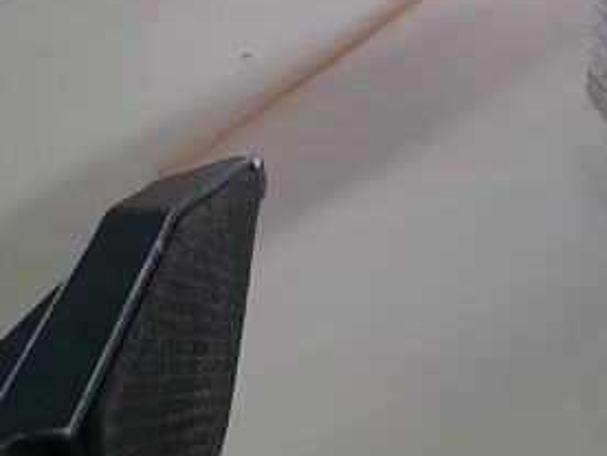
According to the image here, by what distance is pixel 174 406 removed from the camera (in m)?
0.075

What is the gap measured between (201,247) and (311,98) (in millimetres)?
293

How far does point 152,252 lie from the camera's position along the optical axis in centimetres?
7.3

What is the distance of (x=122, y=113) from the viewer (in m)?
0.377

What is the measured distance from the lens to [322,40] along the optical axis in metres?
0.391

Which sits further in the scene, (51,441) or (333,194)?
(333,194)

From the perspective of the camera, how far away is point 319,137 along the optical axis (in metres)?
0.353

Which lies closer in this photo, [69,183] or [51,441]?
[51,441]

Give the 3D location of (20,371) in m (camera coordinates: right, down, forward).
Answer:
(-0.020, 0.010, 0.067)

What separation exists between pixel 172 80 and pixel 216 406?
31.4cm

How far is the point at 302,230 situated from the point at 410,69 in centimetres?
9.6

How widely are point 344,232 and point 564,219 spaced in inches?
3.13

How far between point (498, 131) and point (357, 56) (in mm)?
77

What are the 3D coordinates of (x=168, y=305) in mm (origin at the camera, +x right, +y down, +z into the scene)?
(-11, 6, 73)

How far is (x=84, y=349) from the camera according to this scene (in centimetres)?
6.6

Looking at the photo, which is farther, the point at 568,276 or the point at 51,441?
the point at 568,276

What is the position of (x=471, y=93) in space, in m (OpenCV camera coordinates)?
(0.071, -0.056, 0.357)

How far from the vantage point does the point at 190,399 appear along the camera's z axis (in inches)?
3.11

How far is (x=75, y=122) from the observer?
14.89 inches

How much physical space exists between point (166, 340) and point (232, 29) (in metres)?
0.346

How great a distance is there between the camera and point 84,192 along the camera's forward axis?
35.1cm
